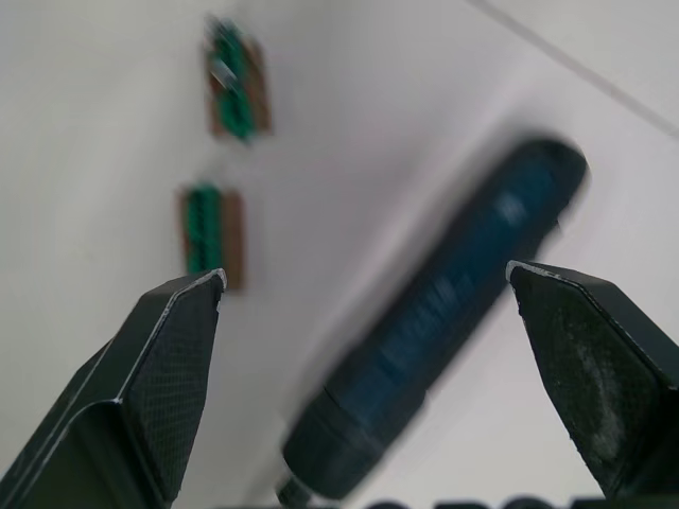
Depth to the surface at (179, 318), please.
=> 2.9in
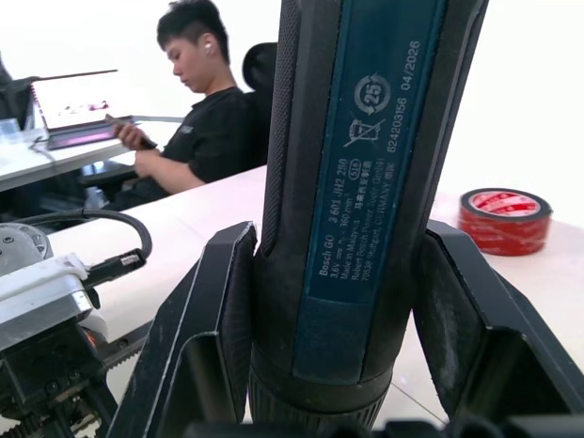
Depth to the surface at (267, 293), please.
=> 3.1in
